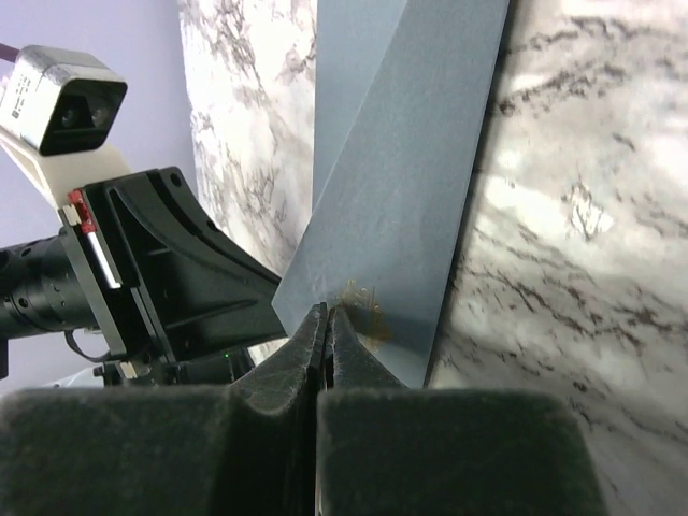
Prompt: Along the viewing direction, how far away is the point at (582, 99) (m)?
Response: 0.084 m

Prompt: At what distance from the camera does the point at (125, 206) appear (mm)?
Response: 207 mm

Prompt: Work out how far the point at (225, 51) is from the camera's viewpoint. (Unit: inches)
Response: 13.8 in

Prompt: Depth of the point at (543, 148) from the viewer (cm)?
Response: 9.3 cm

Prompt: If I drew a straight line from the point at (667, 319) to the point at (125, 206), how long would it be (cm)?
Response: 21.6 cm

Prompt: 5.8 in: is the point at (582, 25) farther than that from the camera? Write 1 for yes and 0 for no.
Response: 0

